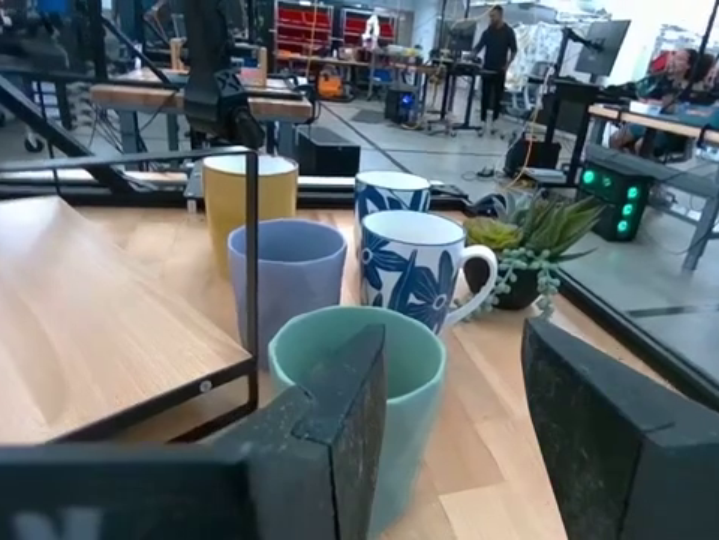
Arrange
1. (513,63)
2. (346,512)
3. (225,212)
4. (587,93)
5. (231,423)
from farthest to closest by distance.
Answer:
(513,63) → (587,93) → (225,212) → (231,423) → (346,512)

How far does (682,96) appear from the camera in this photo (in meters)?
3.00

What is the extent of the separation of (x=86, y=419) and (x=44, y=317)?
11.9 cm

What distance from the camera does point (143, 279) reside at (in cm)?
40.4

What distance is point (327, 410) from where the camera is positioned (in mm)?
68

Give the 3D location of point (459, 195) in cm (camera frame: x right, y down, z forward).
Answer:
(17.2, -12.7, 81.8)

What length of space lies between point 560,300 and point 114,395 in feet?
1.44

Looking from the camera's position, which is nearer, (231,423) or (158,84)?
(231,423)

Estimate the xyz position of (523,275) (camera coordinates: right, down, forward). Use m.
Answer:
(0.161, 0.005, 0.460)

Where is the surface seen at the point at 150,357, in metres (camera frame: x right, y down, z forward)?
(-0.128, 0.054, 0.309)

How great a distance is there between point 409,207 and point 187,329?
0.841 ft

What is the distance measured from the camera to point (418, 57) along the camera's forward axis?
4.89m

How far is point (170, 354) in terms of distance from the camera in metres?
0.31

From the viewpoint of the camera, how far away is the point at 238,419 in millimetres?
331

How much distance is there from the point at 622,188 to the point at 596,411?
3660 millimetres

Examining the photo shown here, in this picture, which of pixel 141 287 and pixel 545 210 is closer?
pixel 141 287

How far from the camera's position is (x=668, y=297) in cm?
262.7

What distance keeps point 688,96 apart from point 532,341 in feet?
12.39

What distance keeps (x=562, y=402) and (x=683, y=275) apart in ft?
11.62

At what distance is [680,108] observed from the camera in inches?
113.94

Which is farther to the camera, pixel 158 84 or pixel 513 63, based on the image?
pixel 513 63

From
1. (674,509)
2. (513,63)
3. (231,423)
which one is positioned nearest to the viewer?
(674,509)

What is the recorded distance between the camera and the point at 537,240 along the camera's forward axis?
0.47 meters
